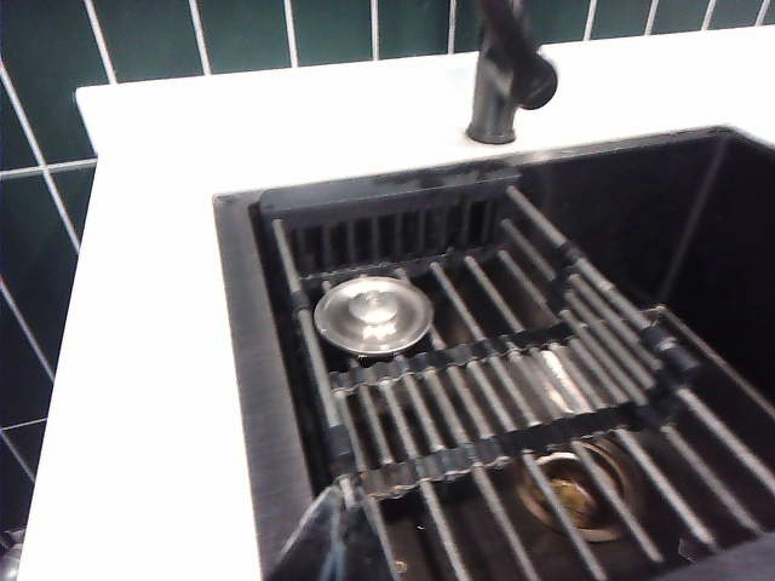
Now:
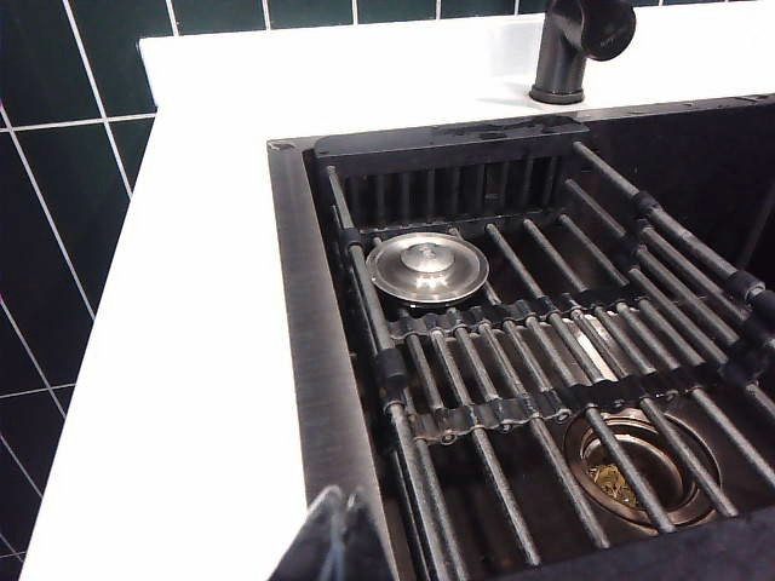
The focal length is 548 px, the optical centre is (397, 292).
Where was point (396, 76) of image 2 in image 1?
[338, 116]
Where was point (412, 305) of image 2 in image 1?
[361, 355]
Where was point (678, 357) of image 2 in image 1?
[604, 397]
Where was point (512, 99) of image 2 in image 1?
[450, 138]
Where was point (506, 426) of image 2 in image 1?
[450, 477]
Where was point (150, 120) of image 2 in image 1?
[92, 166]
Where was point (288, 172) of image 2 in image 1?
[234, 226]
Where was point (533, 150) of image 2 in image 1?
[469, 196]
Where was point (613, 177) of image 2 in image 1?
[543, 225]
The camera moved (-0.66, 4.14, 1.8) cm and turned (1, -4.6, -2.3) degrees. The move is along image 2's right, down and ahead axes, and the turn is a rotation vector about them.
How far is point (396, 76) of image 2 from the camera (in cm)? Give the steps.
Same point in image 1: (338, 116)
Lens distortion: small
Corrected for the turn = (338, 116) rotated by (-1, 4.6, 2.3) degrees = (389, 126)
Disparity in y = 126 - 76 = 50 px
Pixels from centre = 126 - 292 = -166 px
Depth = (focal length × move down - pixels from centre × move ahead) / disparity = (548 × 4.14 - (-166) × 1.8) / 50 = (2268.72 - (-298.8)) / 50 = 2567.52 / 50 = 51.4 cm
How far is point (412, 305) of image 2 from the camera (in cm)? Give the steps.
Same point in image 1: (361, 355)
Lens distortion: small
Corrected for the turn = (361, 355) rotated by (-1, 4.6, 2.3) degrees = (402, 364)
Disparity in y = 364 - 305 = 59 px
Pixels from centre = 364 - 292 = 72 px
Depth = (focal length × move down - pixels from centre × move ahead) / disparity = (548 × 4.14 - 72 × 1.8) / 59 = (2268.72 - 129.6) / 59 = 2139.12 / 59 = 36.3 cm
